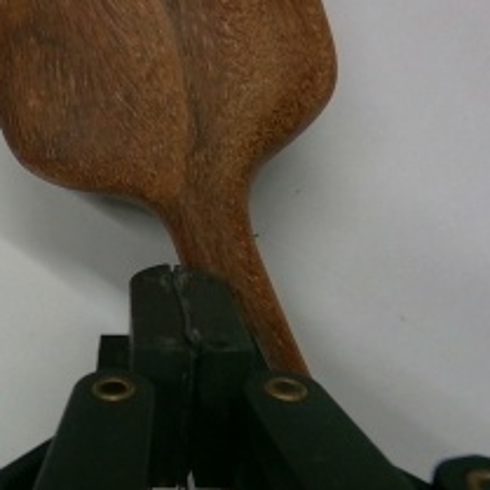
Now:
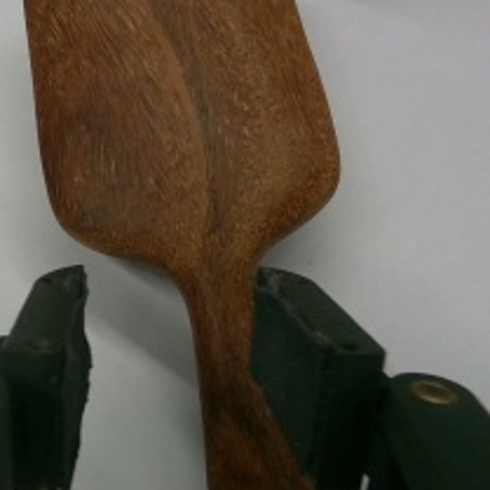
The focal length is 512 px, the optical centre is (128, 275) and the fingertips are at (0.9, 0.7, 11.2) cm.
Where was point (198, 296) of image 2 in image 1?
[185, 227]
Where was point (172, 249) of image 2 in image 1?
[150, 175]
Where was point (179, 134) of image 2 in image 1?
[147, 37]
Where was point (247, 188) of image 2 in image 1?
[232, 96]
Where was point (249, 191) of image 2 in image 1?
[235, 98]
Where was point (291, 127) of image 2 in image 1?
[279, 19]
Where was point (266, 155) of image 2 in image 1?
[251, 55]
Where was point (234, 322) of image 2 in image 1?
[229, 253]
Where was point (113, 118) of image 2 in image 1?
[67, 25]
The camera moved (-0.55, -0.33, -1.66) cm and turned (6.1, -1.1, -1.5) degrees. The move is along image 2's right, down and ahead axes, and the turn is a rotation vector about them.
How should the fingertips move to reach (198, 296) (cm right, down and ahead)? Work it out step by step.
Match in image 1: (185, 227)
Lens distortion: small
Without the rotation = (185, 227) rotated by (-6.1, 1.1, 1.5) degrees = (195, 283)
Parallax in y = 283 - 296 = -13 px
Pixels from centre = 283 - 275 = 8 px
Depth = (focal length * move down - pixels from centre * move ahead) / parallax = (512 * (-0.33) - 8 * (-1.66)) / (-13) = (-168.96 - (-13.28)) / (-13) = -155.68 / (-13) = 12.0 cm
Right of the camera = (x - centre x) * depth / focal length = (198 - 128) * 12.0 / 512 = 1.6 cm
Down from the camera = (y - centre y) * depth / focal length = (296 - 275) * 12.0 / 512 = 0.5 cm
Offset = (right, down, depth) - fingertips = (1.6, 0.5, 12.0) - (0.9, 0.7, 11.2) = (0.7, -0.2, 0.8) cm
Between the fingers? maybe
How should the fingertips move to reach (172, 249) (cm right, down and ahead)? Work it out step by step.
Match in image 1: (150, 175)
Lens distortion: small
Without the rotation = (150, 175) rotated by (-6.1, 1.1, 1.5) degrees = (161, 231)
Parallax in y = 231 - 249 = -18 px
Pixels from centre = 231 - 275 = -44 px
Depth = (focal length * move down - pixels from centre * move ahead) / parallax = (512 * (-0.33) - (-44) * (-1.66)) / (-18) = (-168.96 - 73.04) / (-18) = -242 / (-18) = 13.4 cm
Right of the camera = (x - centre x) * depth / focal length = (172 - 128) * 13.4 / 512 = 1.2 cm
Down from the camera = (y - centre y) * depth / focal length = (249 - 275) * 13.4 / 512 = -0.7 cm
Offset = (right, down, depth) - fingertips = (1.2, -0.7, 13.4) - (0.9, 0.7, 11.2) = (0.3, -1.4, 2.2) cm
Between the fingers? no
